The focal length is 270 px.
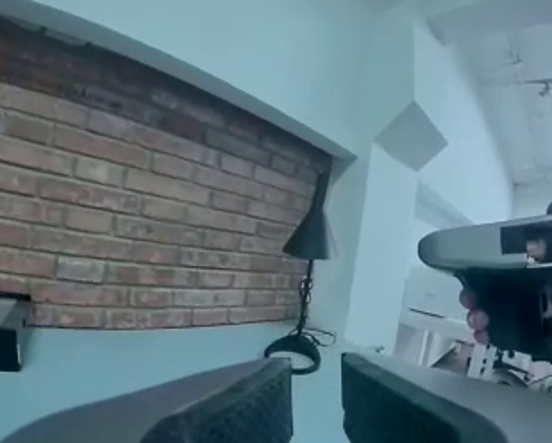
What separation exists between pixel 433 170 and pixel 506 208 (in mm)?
3528

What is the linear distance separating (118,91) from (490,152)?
11.622ft

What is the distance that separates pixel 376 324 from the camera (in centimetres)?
101.6

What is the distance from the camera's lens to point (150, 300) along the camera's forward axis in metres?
0.689

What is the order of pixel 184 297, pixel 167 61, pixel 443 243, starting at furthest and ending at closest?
pixel 184 297 → pixel 167 61 → pixel 443 243

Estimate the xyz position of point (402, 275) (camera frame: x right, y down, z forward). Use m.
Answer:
(0.577, 0.253, 1.134)

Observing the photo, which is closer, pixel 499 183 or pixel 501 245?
pixel 501 245

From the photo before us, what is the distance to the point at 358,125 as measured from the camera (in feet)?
3.218

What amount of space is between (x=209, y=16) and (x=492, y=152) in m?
3.465

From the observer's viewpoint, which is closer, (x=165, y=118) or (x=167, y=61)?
(x=167, y=61)

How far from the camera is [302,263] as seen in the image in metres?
1.023

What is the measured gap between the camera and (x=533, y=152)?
309.9 centimetres

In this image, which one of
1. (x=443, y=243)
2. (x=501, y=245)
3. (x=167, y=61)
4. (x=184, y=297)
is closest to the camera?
(x=501, y=245)

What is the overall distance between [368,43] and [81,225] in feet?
4.034

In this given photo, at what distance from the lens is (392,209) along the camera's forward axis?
41.09 inches

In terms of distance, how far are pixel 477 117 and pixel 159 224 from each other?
2.936 metres

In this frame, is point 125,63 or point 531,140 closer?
point 125,63

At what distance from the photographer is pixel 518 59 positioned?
5.436 feet

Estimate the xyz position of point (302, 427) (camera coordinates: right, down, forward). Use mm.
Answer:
(34, 343, 381)

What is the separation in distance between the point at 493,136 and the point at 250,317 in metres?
3.674

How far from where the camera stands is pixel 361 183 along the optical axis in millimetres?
951

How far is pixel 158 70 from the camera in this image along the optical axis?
0.661m

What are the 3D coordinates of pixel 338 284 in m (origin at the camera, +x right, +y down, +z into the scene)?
(0.226, 0.234, 0.952)
